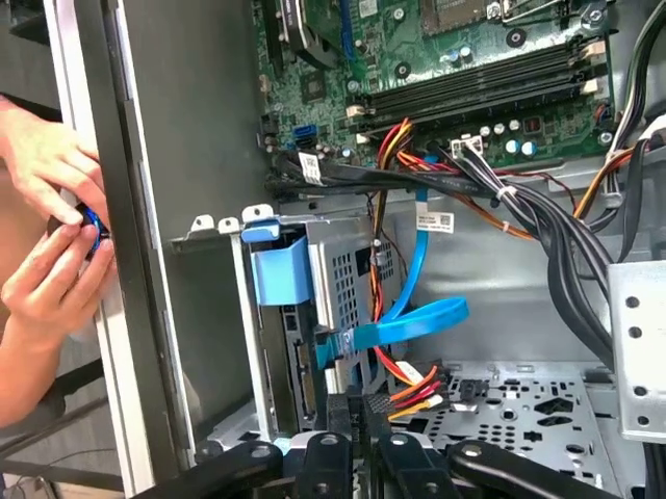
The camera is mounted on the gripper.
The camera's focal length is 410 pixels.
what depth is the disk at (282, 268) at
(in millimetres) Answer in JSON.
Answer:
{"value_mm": 193}
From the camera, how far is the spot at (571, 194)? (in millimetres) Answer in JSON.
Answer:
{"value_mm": 266}
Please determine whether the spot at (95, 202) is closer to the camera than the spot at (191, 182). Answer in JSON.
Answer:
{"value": false}
